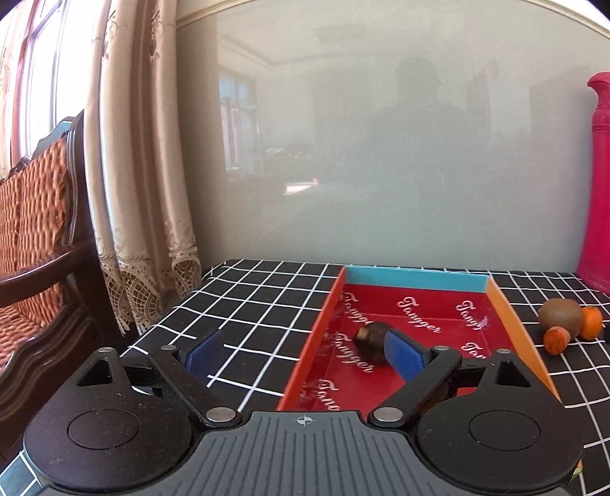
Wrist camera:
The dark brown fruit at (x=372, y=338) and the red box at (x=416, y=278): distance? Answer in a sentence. The distance from the dark brown fruit at (x=372, y=338) to the red box at (x=416, y=278) is 9.7 centimeters.
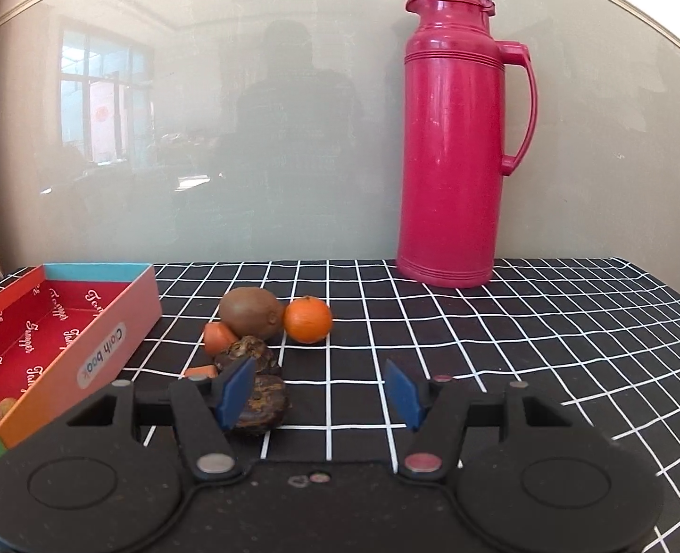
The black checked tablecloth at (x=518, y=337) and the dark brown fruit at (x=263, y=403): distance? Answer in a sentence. The distance from the black checked tablecloth at (x=518, y=337) to the dark brown fruit at (x=263, y=403) is 24.9 centimeters.
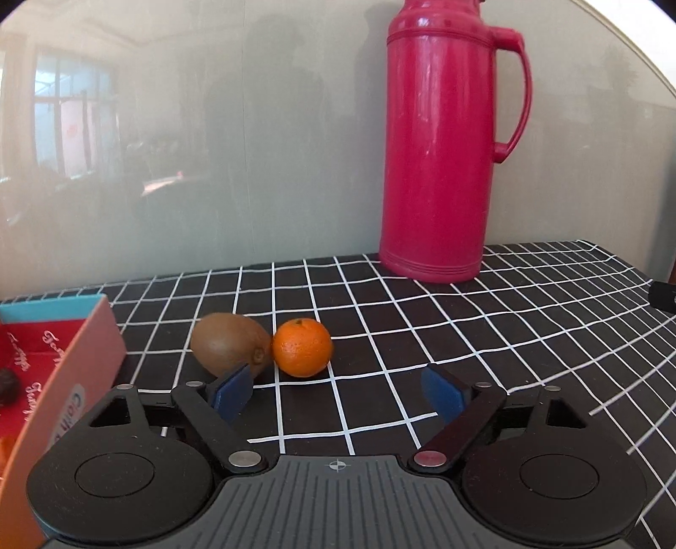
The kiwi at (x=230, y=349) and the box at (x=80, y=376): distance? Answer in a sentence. The distance from the kiwi at (x=230, y=349) to the box at (x=80, y=376) is 10.9 centimeters.
